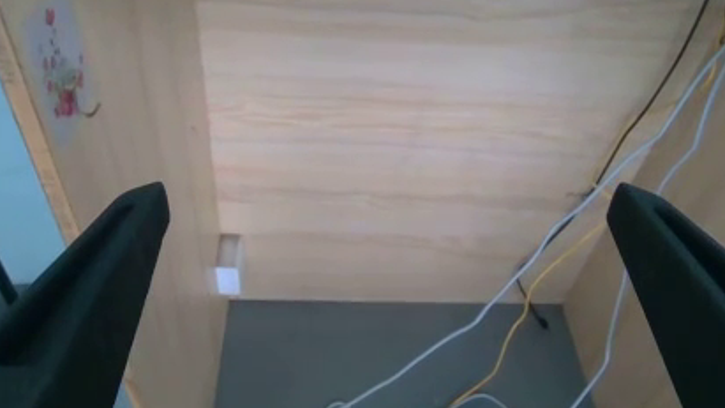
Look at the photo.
> What distance separates the point at (321, 357) from the camera? Reply in plain English.
That's 117.1 centimetres.
> Which is nearer to the camera, would you say: the point at (366, 297) or the point at (309, 165)? Reply in plain English.
It looks like the point at (309, 165) is nearer.
> is the point at (411, 179) behind the point at (142, 92) depth-wise
Yes
> Need depth of the point at (253, 354) from the camera. Reply in plain English.
Roughly 115.9 centimetres.
> What's the depth to the point at (170, 405)? Reply in plain English.
Depth: 73.7 centimetres.
> Based on this photo, what's the distance between the point at (366, 297) and the point at (309, 165)? Reply in plain English.
Somewhere around 37.5 centimetres.
